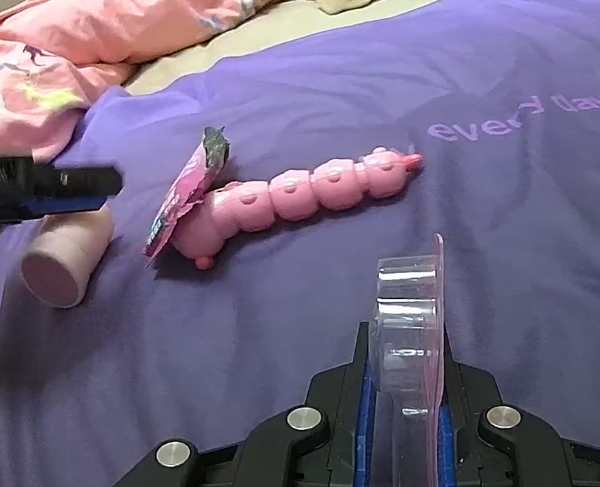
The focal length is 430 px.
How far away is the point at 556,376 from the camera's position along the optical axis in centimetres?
12.8

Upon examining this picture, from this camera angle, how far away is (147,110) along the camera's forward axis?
45.6 cm

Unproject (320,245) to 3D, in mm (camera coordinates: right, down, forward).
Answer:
(10, 1, 221)

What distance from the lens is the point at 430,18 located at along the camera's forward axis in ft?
1.608

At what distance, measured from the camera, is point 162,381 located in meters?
0.185

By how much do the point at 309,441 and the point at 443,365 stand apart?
0.125 feet

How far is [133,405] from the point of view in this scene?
0.178 metres

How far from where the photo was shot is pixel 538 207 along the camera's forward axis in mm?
190

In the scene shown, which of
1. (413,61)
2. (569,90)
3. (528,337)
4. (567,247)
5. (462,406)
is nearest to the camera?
(462,406)

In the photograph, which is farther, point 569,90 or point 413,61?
point 413,61

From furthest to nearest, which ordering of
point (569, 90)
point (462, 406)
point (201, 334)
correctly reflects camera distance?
point (569, 90)
point (201, 334)
point (462, 406)

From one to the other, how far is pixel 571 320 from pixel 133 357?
202 millimetres

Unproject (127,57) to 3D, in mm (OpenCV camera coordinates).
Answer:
(-322, -316, 667)

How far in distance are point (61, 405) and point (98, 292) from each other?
81mm

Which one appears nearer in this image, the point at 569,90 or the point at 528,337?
the point at 528,337

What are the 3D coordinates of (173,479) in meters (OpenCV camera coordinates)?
(-0.024, 0.039, 0.063)

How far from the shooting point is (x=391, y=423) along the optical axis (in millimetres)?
130

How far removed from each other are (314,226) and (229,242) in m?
0.052

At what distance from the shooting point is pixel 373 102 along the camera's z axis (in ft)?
1.086

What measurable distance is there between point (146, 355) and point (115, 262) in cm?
9.1

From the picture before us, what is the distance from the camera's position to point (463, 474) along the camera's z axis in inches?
2.42

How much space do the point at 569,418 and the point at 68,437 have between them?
8.48 inches

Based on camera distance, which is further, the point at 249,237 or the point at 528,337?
the point at 249,237
